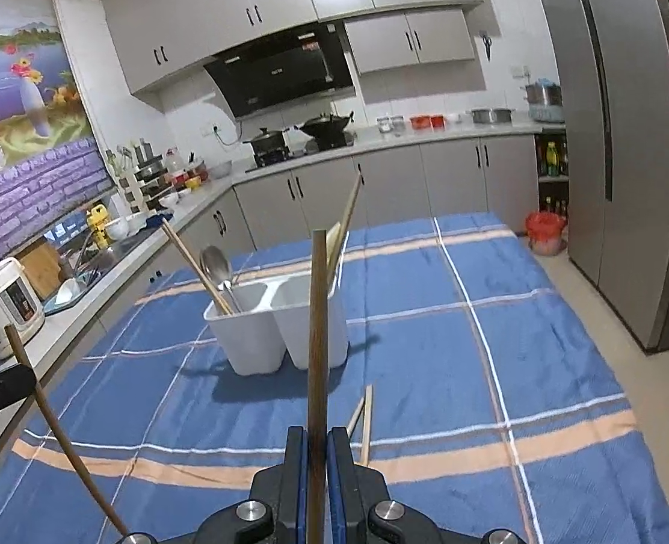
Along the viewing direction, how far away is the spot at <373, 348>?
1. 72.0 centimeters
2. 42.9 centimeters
2.
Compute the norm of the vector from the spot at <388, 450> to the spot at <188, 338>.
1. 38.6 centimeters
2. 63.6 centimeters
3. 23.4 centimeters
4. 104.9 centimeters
1.
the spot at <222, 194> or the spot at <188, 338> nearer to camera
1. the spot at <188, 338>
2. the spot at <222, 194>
1.
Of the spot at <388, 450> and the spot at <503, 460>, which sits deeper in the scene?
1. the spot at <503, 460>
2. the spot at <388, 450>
2.
